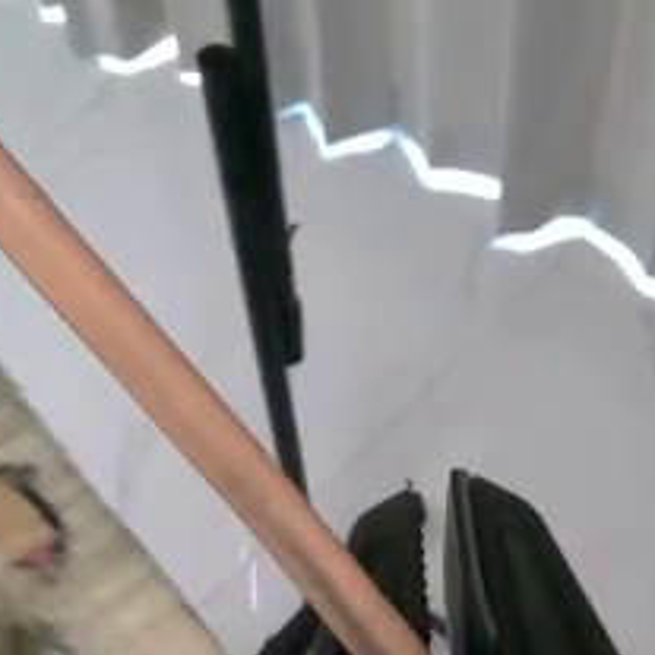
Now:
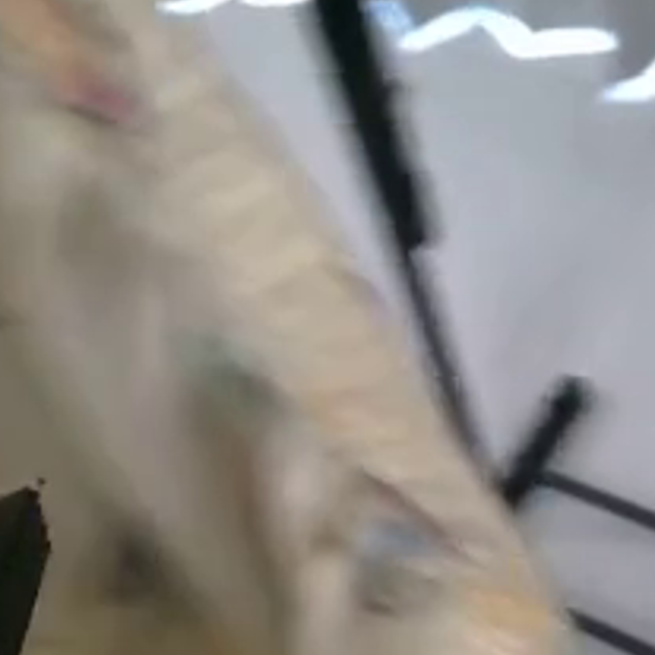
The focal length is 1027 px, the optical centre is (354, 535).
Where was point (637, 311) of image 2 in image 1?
[483, 444]
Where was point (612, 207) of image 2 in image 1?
[478, 344]
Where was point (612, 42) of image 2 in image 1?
[505, 196]
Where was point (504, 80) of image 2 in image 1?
[405, 205]
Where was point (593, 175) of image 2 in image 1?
[467, 311]
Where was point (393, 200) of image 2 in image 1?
[268, 322]
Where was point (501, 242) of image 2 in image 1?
[374, 353]
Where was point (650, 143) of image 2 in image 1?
[522, 294]
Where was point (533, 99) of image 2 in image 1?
[427, 229]
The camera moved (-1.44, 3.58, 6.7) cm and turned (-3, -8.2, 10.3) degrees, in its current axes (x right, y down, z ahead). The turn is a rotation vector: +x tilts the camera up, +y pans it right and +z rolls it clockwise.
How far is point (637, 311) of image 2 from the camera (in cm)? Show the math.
Same point in image 1: (483, 444)
Lens distortion: small
Without the rotation = (483, 444) rotated by (3, 8.2, -10.3) degrees = (613, 350)
Disparity in y = 350 - 311 = 39 px
Pixels from centre = 350 - 535 = -185 px
Depth = (focal length * move down - pixels from centre * move ahead) / disparity = (1027 * 3.58 - (-185) * 6.7) / 39 = (3676.66 - (-1239.5)) / 39 = 4916.16 / 39 = 126.1 cm
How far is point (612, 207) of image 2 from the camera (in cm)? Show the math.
Same point in image 1: (478, 344)
Lens distortion: small
Without the rotation = (478, 344) rotated by (3, 8.2, -10.3) degrees = (589, 249)
Disparity in y = 249 - 207 = 42 px
Pixels from centre = 249 - 535 = -286 px
Depth = (focal length * move down - pixels from centre * move ahead) / disparity = (1027 * 3.58 - (-286) * 6.7) / 42 = (3676.66 - (-1916.2)) / 42 = 5592.86 / 42 = 133.2 cm
